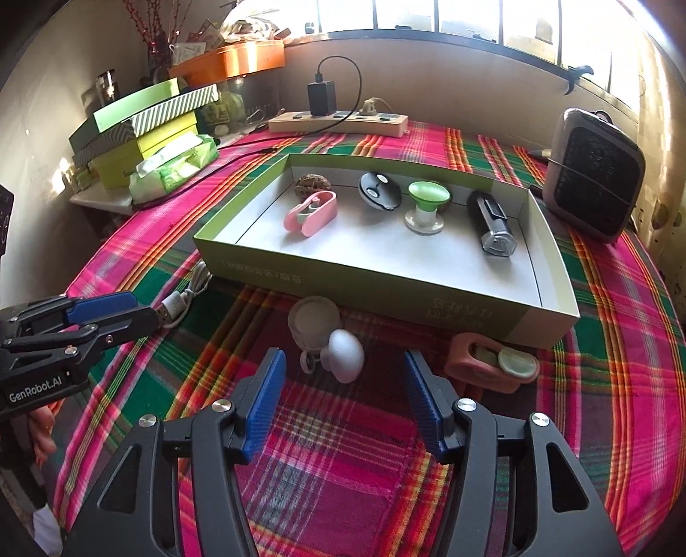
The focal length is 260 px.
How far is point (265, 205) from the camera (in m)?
0.227
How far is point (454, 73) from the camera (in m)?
0.378
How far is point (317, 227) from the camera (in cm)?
20.3
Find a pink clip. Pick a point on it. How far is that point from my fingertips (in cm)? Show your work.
Where the fingertips would meet: at (343, 360), depth ≈ 12.9 cm
Pink clip: at (308, 219), depth ≈ 19.1 cm
Forward = object depth − fingertip depth = 19.1 − 12.9 = 6.2 cm
Right of the fingertips ≈ -2.5 cm
Down from the fingertips ≈ -8.7 cm
Straight-line distance = √(forward² + right² + down²) = √(6.2² + (-2.5)² + (-8.7)²) = 11.0 cm
